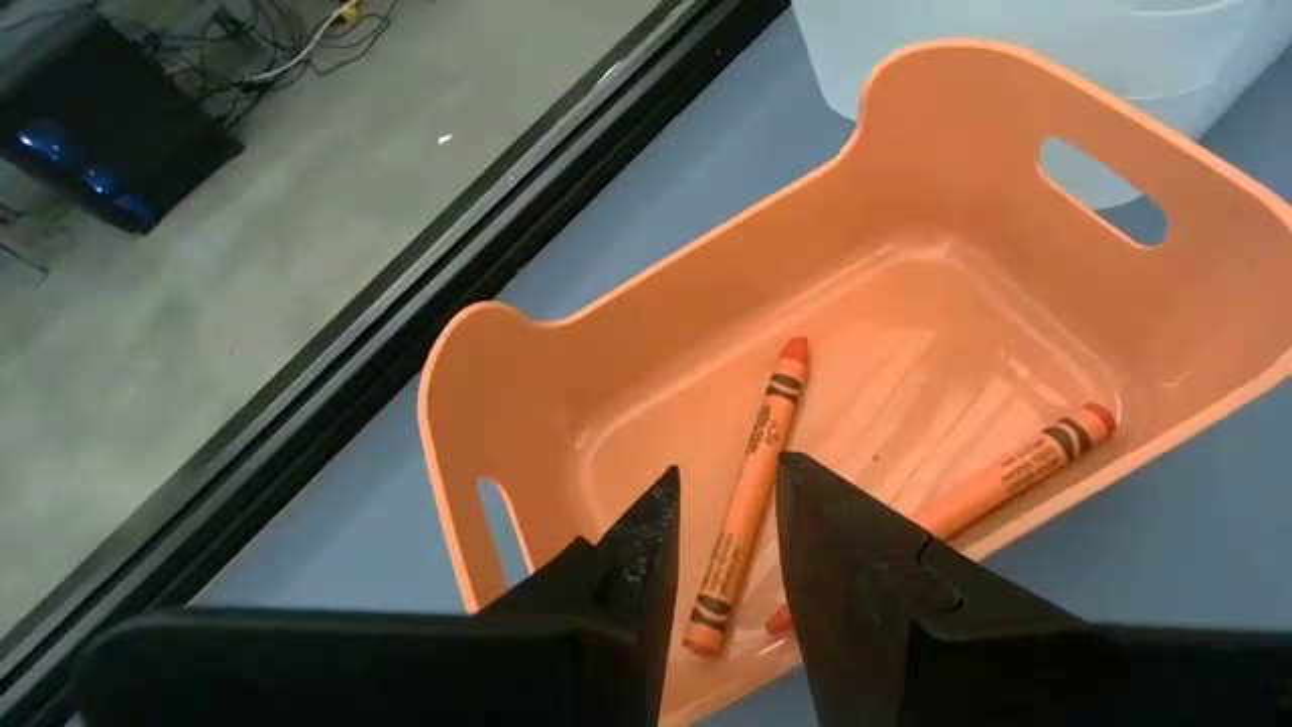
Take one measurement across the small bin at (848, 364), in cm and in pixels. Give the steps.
Actual size: about 15.7 cm
Edges: (458, 589), (1205, 150)
Size in pixels = sqrt((1205 - 458)^2 + (589 - 150)^2) = 866 px
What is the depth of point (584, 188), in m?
0.246
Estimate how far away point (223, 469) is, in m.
0.222
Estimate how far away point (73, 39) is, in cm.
181.3
